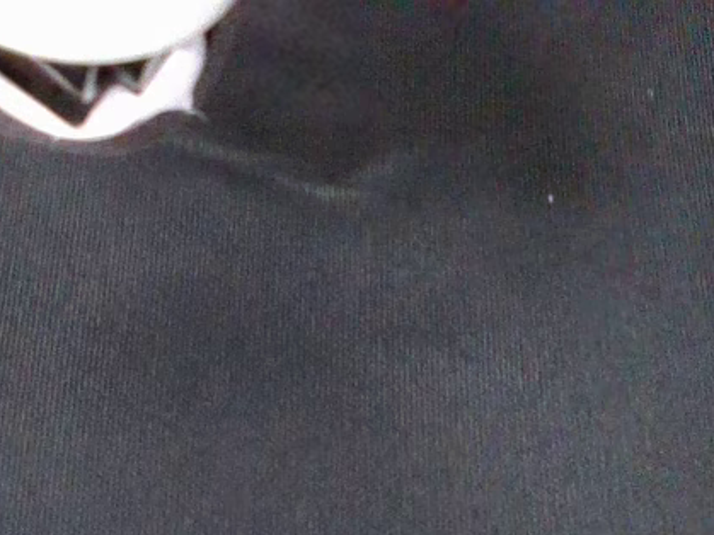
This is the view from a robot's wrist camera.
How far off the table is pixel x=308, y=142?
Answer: 0.0 inches
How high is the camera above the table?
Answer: 5.0 inches
